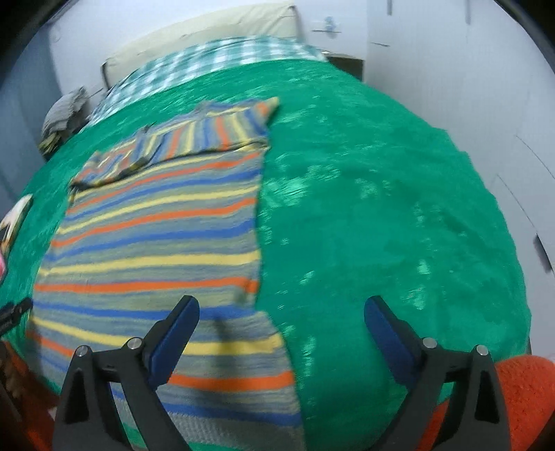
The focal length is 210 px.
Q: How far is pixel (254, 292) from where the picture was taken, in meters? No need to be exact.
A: 0.15 m.
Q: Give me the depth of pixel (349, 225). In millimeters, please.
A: 179 mm.
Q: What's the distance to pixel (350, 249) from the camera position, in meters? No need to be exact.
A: 0.17 m.
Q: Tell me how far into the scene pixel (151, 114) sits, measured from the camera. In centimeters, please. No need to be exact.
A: 46 cm.
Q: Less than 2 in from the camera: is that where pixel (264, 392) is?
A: No.
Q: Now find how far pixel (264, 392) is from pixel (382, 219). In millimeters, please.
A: 167 mm.
